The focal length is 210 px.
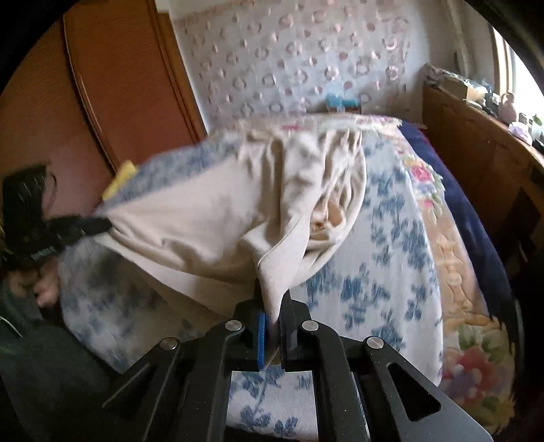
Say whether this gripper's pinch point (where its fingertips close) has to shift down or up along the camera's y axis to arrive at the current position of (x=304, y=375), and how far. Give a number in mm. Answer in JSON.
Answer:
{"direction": "down", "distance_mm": 65}

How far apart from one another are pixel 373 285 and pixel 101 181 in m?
1.12

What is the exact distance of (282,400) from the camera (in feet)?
0.37

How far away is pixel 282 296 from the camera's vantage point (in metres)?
0.10

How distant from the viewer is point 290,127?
120.1 centimetres

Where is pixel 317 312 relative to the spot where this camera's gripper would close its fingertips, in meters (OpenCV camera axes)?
(0.036, 0.027, 0.029)

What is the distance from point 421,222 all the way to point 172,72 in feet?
5.22

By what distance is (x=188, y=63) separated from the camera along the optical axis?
1.62 metres

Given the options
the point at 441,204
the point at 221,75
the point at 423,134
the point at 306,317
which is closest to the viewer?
the point at 306,317

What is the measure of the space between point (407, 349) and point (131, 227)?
0.28 m

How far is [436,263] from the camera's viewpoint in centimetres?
40.7

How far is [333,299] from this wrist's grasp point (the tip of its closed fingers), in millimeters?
64

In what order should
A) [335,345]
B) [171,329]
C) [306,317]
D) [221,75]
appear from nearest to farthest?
[335,345]
[306,317]
[171,329]
[221,75]

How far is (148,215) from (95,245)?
8.65 inches

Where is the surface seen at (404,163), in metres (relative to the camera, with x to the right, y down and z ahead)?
(0.561, -0.292, 0.719)

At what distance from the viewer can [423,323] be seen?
0.13 metres

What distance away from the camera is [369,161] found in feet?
0.97

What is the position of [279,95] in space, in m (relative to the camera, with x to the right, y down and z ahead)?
(0.089, -1.377, 1.791)

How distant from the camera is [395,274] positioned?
16.4cm

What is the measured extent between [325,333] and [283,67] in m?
2.20

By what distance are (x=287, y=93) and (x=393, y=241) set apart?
6.868 feet

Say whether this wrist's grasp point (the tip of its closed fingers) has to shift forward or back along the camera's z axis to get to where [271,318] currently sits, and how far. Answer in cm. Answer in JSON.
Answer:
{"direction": "back", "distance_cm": 3.7}

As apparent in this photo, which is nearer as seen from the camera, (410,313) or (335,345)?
(335,345)

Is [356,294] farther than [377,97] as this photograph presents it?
No

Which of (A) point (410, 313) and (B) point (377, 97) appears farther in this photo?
(B) point (377, 97)

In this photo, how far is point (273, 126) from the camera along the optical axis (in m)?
1.27

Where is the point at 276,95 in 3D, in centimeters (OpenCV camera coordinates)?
(5.9, -138.7, 179.2)
